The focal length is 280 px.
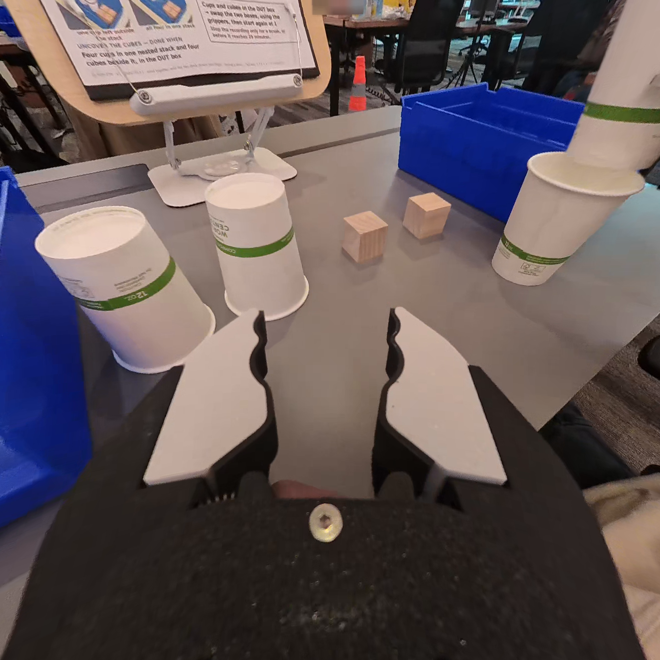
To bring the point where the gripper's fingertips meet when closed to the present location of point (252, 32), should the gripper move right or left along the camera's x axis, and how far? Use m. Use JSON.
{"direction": "left", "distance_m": 0.095}

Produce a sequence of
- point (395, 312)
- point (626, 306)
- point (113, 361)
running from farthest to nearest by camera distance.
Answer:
point (626, 306), point (113, 361), point (395, 312)

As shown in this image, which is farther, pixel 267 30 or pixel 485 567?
pixel 267 30

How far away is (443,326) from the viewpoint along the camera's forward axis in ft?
0.89

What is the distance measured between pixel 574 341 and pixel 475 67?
542.2 centimetres

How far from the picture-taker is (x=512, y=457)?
63 mm

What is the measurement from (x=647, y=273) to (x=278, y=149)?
24.16 inches

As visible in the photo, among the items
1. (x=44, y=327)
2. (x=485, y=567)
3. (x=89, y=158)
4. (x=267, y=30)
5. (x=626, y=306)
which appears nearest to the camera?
(x=485, y=567)

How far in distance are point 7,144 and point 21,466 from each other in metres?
2.75

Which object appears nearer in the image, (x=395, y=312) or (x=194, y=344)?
(x=395, y=312)

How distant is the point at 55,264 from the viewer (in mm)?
165

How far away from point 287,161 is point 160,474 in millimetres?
587

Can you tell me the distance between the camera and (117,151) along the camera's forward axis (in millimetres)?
1258

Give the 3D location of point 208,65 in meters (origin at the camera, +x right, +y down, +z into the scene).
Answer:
(-0.143, -0.310, 0.325)

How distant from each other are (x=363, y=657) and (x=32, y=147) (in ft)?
12.21

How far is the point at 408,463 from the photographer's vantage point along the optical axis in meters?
0.07

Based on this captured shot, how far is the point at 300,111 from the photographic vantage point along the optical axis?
3.30 metres

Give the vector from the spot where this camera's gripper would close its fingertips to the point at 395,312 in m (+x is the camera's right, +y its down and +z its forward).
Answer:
(0.029, 0.002, -0.025)

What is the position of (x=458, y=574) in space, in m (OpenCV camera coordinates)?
(0.020, 0.038, 0.043)

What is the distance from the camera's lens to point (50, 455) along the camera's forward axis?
0.487ft

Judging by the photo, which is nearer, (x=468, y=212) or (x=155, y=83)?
(x=155, y=83)

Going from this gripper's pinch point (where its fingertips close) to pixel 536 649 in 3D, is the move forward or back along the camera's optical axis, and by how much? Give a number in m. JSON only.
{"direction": "back", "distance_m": 0.107}

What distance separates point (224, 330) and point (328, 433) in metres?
0.13

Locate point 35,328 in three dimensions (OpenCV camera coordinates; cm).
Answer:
(-19.7, -0.1, 18.5)

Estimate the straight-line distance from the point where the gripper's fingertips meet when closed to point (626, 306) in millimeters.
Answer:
346

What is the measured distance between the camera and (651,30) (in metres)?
0.18

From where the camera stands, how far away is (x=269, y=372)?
0.786 ft
